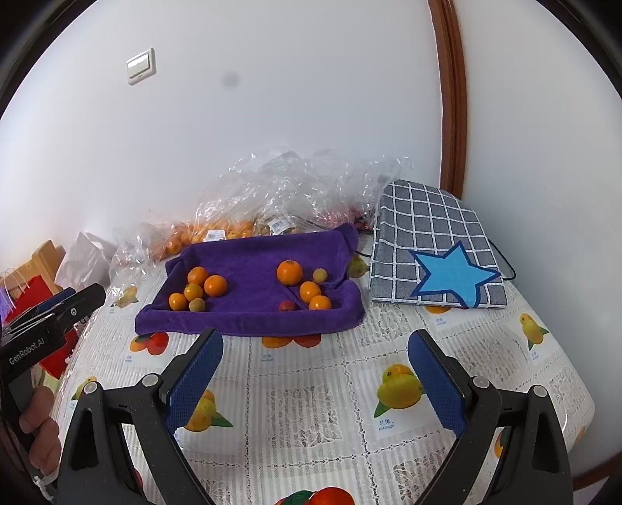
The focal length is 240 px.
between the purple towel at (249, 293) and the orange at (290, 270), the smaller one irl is the orange.
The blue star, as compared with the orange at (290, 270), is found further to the right in the image.
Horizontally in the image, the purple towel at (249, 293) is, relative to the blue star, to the left.
